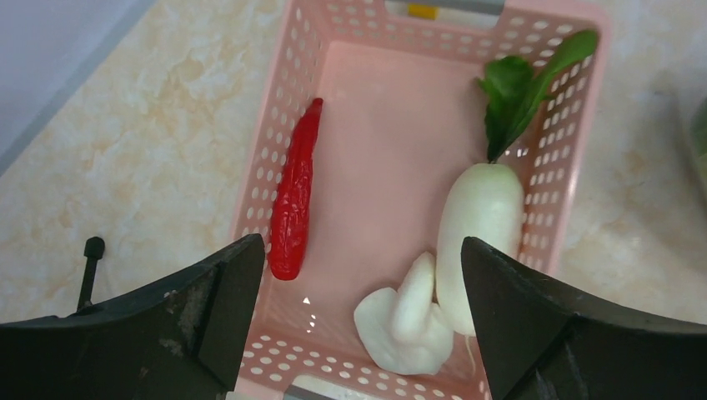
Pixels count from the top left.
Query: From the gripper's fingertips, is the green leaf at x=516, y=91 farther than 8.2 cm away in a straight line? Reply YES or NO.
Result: YES
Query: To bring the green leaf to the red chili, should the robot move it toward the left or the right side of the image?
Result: left
